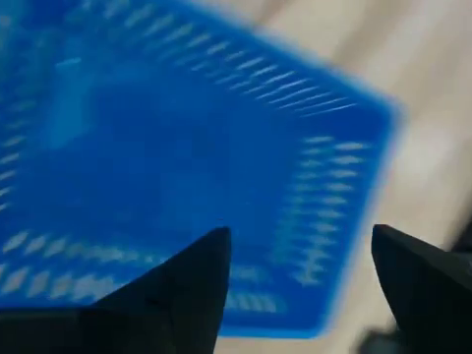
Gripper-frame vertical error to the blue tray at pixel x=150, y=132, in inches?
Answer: For the arm to point straight at the blue tray at pixel x=150, y=132, its up/down shift in the tool frame is 0.9 inches up.
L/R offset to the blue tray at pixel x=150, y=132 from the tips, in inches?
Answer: Measured sideways from the fingers, the position of the blue tray at pixel x=150, y=132 is 2.8 inches left.
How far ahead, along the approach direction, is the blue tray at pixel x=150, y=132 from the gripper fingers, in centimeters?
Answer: The forward offset of the blue tray at pixel x=150, y=132 from the gripper's fingertips along the tool axis is 5.9 centimeters.
